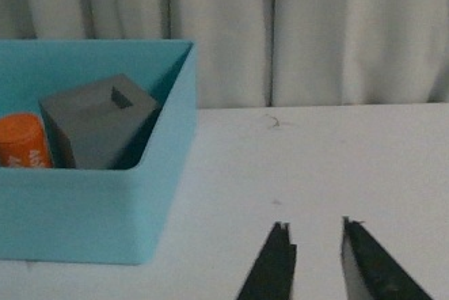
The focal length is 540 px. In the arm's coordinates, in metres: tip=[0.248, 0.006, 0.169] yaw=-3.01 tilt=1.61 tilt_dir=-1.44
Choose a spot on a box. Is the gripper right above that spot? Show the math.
Box: at (133, 201)
Where the gripper would land: below the image
Gap right in the image ≈ -0.099 m
Gap up in the image ≈ 0.239 m
Image right, in the arm's axes = (cos(yaw), sin(yaw)) = (cos(-3.01), sin(-3.01)) = (-0.991, -0.131)
Image up, in the arm's axes = (-sin(yaw), cos(yaw)) = (0.131, -0.991)
Move = gap right × image right + gap up × image up = -0.099 × (-0.991, -0.131) + 0.239 × (0.131, -0.991) = (0.129, -0.224) m
Target = tip + move = (0.248, 0.006) + (0.129, -0.224) = (0.377, -0.218) m
Length of the move = √(0.129² + (-0.224)²) = 0.258 m
Lined up (within 0.02 m)? 0.258 ≥ 0.02, so no
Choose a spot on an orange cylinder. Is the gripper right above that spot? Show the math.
Orange cylinder: at (15, 136)
Where the gripper would land: below the image
Gap right in the image ≈ -0.214 m
Gap up in the image ≈ 0.315 m
Image right, in the arm's axes = (cos(yaw), sin(yaw)) = (cos(-3.01), sin(-3.01)) = (-0.991, -0.131)
Image up, in the arm's axes = (-sin(yaw), cos(yaw)) = (0.131, -0.991)
Move = gap right × image right + gap up × image up = -0.214 × (-0.991, -0.131) + 0.315 × (0.131, -0.991) = (0.253, -0.284) m
Target = tip + move = (0.248, 0.006) + (0.253, -0.284) = (0.501, -0.278) m
Length of the move = √(0.253² + (-0.284)²) = 0.380 m
Lined up (within 0.02 m)? 0.380 ≥ 0.02, so no
